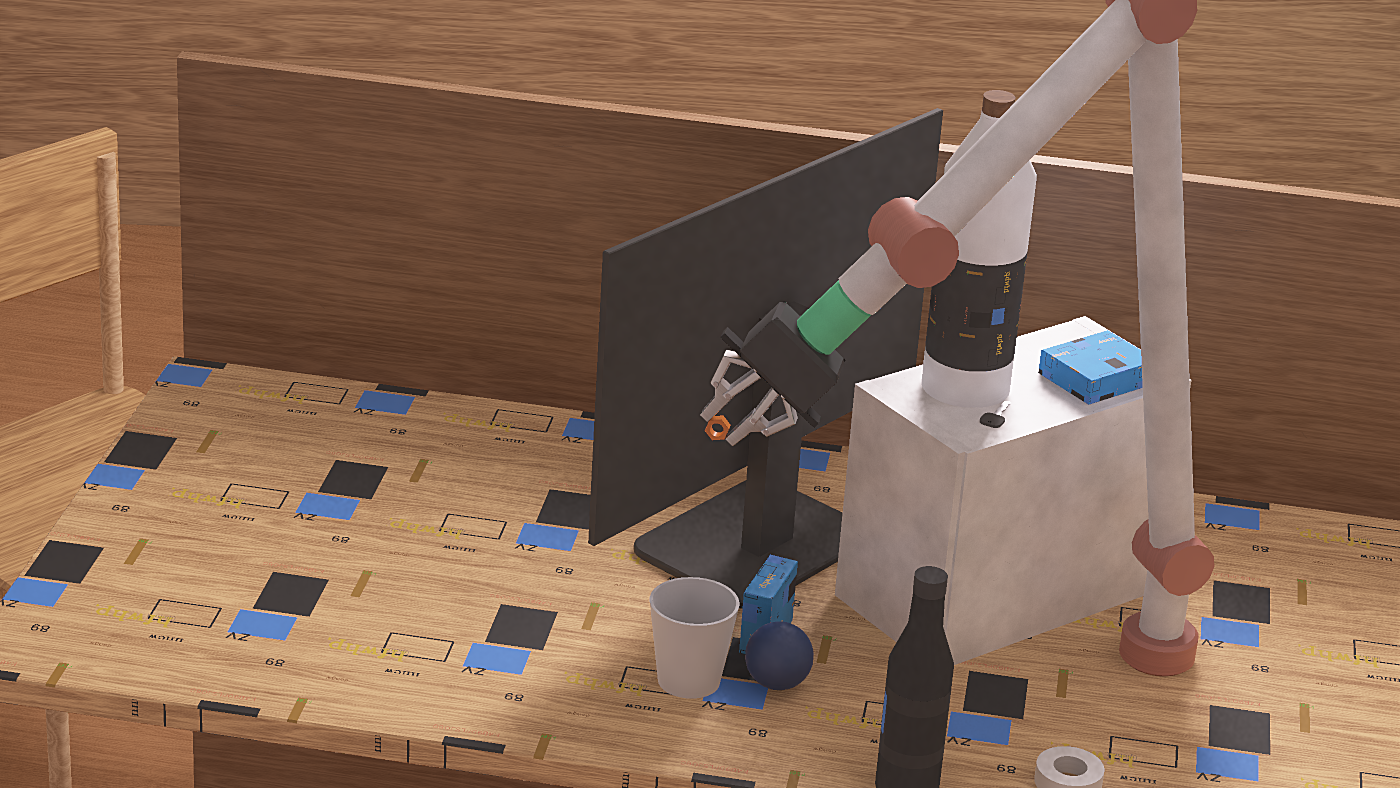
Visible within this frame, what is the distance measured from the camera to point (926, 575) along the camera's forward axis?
105.89 inches

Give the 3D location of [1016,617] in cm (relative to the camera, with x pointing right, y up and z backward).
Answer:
(31.7, -22.4, -301.1)

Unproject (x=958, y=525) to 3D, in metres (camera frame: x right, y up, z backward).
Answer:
(0.249, -0.127, -2.898)

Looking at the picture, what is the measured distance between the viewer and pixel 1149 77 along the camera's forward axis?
2.659m

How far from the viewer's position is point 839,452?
10.990ft

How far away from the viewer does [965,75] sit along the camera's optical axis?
5.629 meters

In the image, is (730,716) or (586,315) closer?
(730,716)

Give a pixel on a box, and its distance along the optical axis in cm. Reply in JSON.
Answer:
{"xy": [768, 597], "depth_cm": 294.0}

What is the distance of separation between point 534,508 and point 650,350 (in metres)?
0.375

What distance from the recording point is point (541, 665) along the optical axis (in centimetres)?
294.0

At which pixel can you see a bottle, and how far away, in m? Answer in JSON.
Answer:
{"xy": [981, 288], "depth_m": 2.879}

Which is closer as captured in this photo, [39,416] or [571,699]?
[571,699]

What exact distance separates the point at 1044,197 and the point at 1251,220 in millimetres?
223

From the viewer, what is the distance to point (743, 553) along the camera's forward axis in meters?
3.128

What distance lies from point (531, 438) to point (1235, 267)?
2.605 feet

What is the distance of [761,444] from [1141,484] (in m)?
0.387

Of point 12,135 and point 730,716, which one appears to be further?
point 12,135

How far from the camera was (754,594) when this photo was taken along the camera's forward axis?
2944 mm

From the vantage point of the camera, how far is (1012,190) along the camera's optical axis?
283.4 cm
